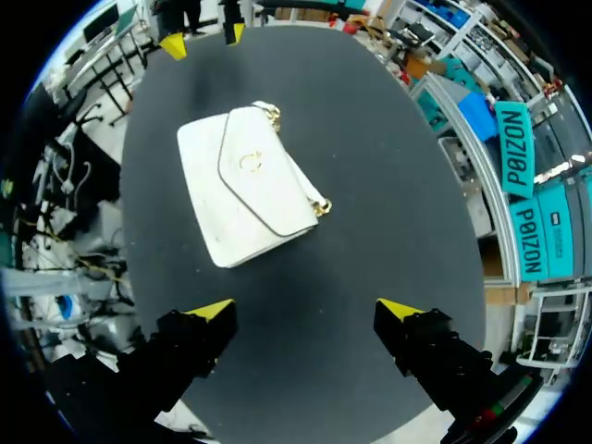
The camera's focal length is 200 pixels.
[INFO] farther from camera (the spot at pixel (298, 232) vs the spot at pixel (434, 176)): spot at pixel (434, 176)
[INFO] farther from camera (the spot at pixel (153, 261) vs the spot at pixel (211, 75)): spot at pixel (211, 75)
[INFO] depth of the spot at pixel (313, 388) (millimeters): 228
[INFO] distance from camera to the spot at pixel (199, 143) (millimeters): 207
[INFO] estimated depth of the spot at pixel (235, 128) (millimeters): 220
